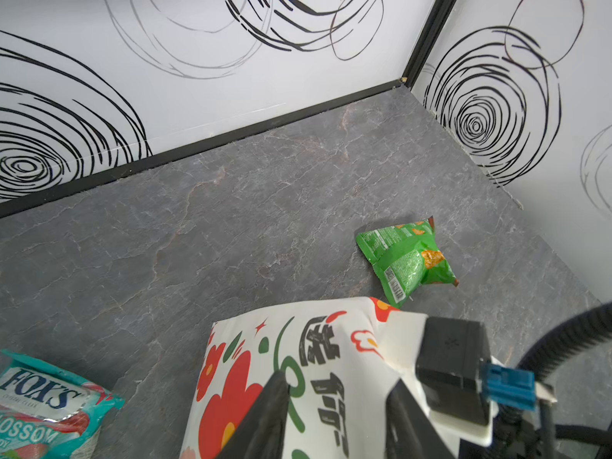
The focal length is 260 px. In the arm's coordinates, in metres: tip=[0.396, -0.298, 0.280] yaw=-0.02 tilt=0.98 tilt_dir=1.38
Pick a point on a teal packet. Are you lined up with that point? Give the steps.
Teal packet: pixel (37, 418)
Where the gripper would land if lowered vertically: (284, 380)
Offset right in the image ~ -0.212 m
Offset up in the image ~ -0.027 m
Image right, in the arm's axes = (cos(yaw), sin(yaw)) = (cos(-0.02), sin(-0.02)) = (1.000, -0.020)
Image up, in the arm's axes = (-sin(yaw), cos(yaw)) = (0.020, 1.000)
Move = offset right * image right + offset up * image up = -0.212 * (1.000, -0.020) + (-0.027) * (0.020, 1.000) = (-0.213, -0.023) m
New position = tip + move = (0.396, -0.298) + (-0.213, -0.023) = (0.183, -0.321) m
Length of the move = sqrt((-0.213)**2 + (-0.023)**2) = 0.214 m
Lined up (within 0.02 m)? 0.214 >= 0.02, so no
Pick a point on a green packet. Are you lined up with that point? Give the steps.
Green packet: pixel (401, 252)
Where the gripper would land if lowered vertically: (284, 380)
Offset right in the image ~ 0.152 m
Offset up in the image ~ 0.155 m
Image right, in the arm's axes = (cos(yaw), sin(yaw)) = (cos(-0.02), sin(-0.02)) = (1.000, -0.020)
Image up, in the arm's axes = (-sin(yaw), cos(yaw)) = (0.020, 1.000)
Move = offset right * image right + offset up * image up = 0.152 * (1.000, -0.020) + 0.155 * (0.020, 1.000) = (0.155, 0.152) m
New position = tip + move = (0.396, -0.298) + (0.155, 0.152) = (0.551, -0.146) m
Length of the move = sqrt(0.155**2 + 0.152**2) = 0.217 m
Lined up (within 0.02 m)? 0.217 >= 0.02, so no
